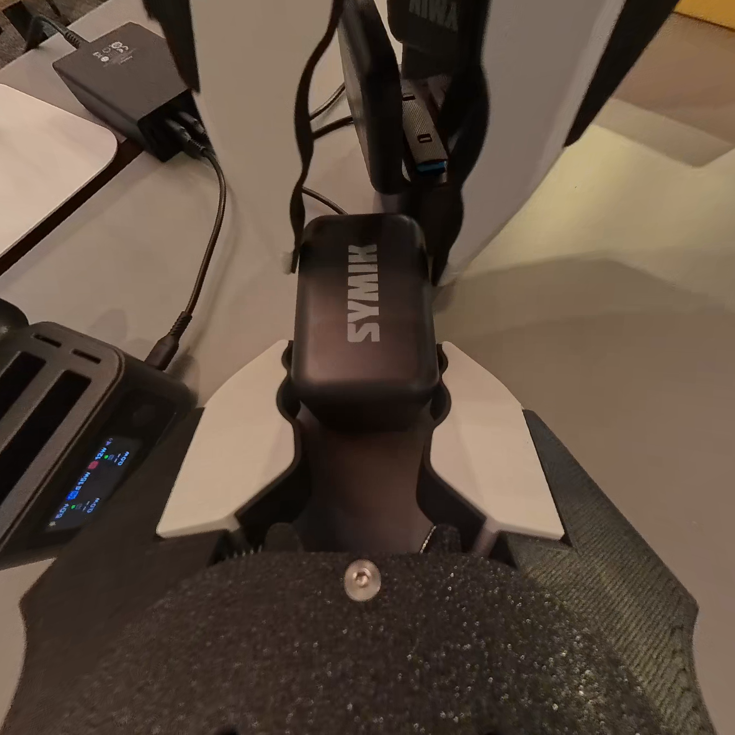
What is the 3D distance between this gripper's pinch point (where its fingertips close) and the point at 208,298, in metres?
0.10

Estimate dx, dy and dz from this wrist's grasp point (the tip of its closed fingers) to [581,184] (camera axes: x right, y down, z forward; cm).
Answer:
(13.8, -10.8, 5.4)

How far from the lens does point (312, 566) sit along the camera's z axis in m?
0.05

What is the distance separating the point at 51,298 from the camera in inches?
6.94

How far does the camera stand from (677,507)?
0.13 meters

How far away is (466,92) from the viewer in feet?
0.30

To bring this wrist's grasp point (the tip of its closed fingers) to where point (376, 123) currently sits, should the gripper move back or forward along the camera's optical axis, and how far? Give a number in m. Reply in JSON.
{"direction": "back", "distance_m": 0.036}

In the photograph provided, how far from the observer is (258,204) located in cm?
8.8

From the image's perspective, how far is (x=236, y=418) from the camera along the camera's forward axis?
8.5 centimetres

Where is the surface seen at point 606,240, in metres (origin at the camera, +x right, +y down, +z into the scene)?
(0.141, -0.075, 0.182)

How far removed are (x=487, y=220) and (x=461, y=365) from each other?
4.7 centimetres

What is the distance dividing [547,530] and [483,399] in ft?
0.13

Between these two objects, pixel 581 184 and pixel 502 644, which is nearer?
pixel 502 644

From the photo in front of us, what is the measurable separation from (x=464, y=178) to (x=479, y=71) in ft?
0.07

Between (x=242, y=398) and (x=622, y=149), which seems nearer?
(x=242, y=398)

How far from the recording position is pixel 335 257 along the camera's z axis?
0.11 m

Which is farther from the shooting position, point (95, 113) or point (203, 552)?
point (95, 113)

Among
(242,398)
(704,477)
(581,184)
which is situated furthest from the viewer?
(581,184)

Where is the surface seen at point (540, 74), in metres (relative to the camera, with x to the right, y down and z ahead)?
(0.038, -0.064, 0.067)

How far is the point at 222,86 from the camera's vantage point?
67 mm

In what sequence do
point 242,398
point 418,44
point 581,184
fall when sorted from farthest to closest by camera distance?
point 581,184 → point 418,44 → point 242,398

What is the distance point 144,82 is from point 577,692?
1.081 feet

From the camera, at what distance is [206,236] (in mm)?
190

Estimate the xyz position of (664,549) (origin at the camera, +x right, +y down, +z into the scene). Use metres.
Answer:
(0.122, 0.075, 0.127)

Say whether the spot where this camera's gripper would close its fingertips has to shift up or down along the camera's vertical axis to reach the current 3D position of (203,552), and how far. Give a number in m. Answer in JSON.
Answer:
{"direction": "down", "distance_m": 0.043}

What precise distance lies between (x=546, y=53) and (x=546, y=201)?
0.15m

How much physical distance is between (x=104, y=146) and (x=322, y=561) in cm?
30.4
